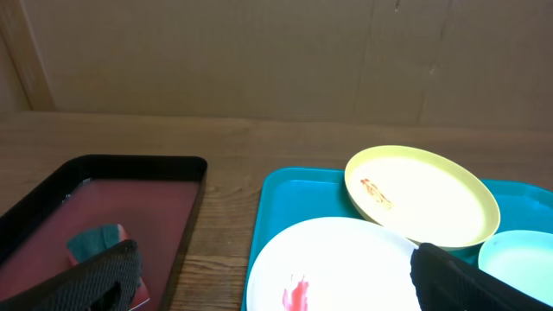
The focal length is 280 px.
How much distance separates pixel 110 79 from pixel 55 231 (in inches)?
15.27

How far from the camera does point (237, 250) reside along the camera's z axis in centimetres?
30.6

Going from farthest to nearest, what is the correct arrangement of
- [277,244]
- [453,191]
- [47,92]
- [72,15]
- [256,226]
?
1. [47,92]
2. [72,15]
3. [453,191]
4. [256,226]
5. [277,244]

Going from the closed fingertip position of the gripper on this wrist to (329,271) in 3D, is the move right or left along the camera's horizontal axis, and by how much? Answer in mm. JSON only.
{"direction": "right", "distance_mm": 53}

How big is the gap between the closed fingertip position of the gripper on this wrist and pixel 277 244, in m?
0.20

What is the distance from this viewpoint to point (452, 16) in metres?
0.52

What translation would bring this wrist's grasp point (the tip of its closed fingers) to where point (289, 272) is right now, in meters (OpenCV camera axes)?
(0.012, 0.079, 0.177)

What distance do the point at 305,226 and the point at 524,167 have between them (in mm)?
436

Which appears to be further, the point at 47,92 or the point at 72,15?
the point at 47,92

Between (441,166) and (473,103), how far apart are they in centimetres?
29.8

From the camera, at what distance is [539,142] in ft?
1.85

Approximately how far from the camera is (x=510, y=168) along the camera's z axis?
0.47m

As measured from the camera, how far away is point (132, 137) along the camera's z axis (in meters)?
0.52

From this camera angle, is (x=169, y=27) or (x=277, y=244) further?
(x=169, y=27)

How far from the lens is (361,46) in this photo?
0.55 m

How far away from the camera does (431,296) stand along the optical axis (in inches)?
3.34

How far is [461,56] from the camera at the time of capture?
555 millimetres

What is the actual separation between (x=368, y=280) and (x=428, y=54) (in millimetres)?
480

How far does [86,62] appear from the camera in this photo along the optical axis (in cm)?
57.5

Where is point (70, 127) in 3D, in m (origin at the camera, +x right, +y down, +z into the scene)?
(-0.410, -0.058, 0.550)

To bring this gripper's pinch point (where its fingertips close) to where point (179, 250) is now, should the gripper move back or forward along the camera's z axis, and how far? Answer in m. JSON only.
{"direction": "forward", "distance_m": 0.175}

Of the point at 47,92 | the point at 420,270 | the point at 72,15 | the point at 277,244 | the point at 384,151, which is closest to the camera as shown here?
the point at 420,270

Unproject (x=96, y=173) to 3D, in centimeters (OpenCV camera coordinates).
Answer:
(-25.4, 2.3, 39.0)

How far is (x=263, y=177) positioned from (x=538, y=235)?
0.34m

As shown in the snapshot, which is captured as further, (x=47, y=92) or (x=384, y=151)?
(x=47, y=92)

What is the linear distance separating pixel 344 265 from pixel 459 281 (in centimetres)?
22.6

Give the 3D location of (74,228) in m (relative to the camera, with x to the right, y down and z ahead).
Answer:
(-0.232, 0.082, 0.317)
